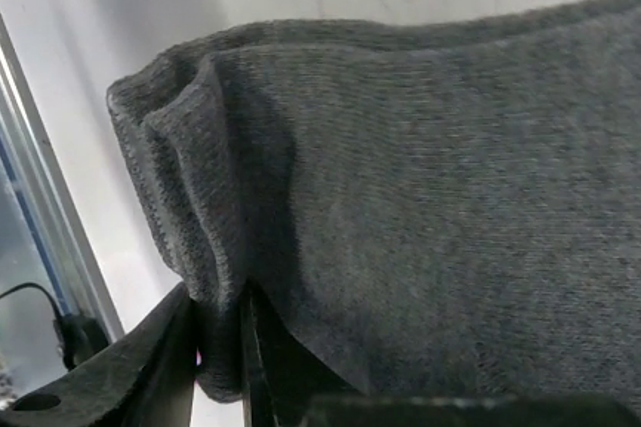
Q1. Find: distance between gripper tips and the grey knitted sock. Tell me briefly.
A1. 6.9 cm in a straight line.

